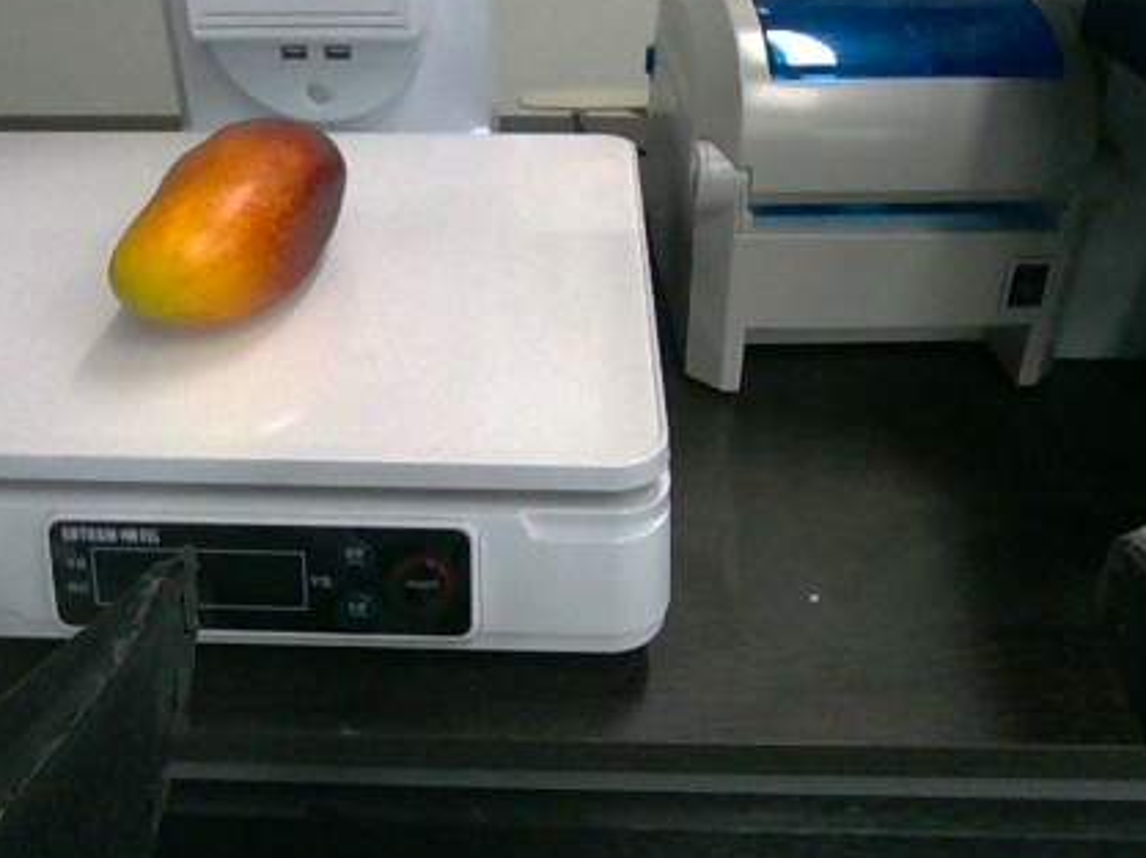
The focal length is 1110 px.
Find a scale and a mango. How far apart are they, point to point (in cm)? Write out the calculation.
Scale: pixel (463, 331), depth ≈ 40.1 cm
Mango: pixel (232, 226), depth ≈ 37.7 cm
Offset across the image ≈ 8.5 cm
Depth offset = 40.1 - 37.7 = 2.4 cm
Distance = √(offset across the image² + depth offset²) = √(8.5² + 2.4²) = 8.8 cm
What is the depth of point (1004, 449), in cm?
48.3
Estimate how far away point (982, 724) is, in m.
0.358
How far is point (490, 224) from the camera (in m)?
0.480
